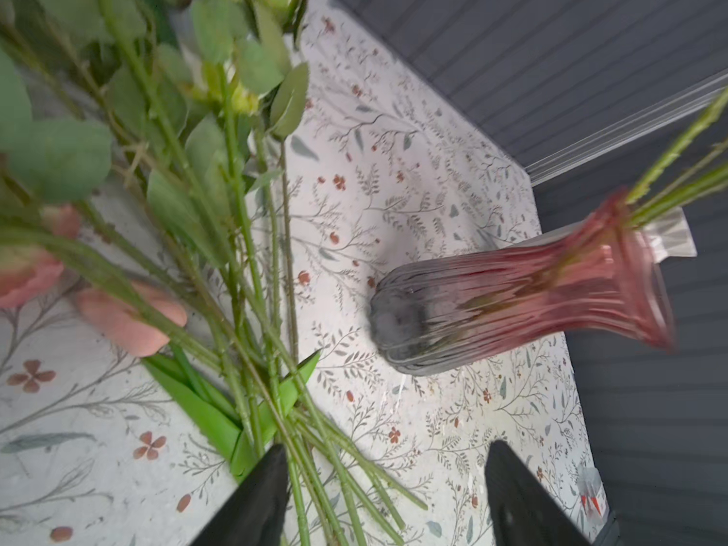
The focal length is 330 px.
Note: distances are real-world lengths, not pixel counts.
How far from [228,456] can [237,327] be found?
0.071 meters

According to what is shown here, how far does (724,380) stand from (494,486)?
76.9 cm

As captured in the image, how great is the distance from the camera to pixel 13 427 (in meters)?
0.159

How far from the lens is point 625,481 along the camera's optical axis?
61.6 cm

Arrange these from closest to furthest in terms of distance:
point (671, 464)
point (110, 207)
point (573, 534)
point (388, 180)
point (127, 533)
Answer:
point (573, 534) < point (127, 533) < point (110, 207) < point (388, 180) < point (671, 464)

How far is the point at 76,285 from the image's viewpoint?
0.186 meters

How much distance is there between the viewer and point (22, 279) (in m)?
0.157

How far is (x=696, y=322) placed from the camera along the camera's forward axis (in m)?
0.568

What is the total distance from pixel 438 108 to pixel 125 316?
1.703 feet

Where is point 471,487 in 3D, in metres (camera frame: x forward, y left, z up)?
(0.355, -0.120, -0.223)

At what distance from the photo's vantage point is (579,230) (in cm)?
20.2

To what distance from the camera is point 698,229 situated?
0.583 metres

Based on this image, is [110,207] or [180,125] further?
[110,207]

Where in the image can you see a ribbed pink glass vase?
(501, 305)

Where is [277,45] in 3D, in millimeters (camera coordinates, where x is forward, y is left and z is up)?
(268, 68, 170)

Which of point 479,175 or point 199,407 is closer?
point 199,407

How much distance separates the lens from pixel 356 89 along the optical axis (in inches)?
15.58

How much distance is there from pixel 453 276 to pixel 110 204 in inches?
9.12
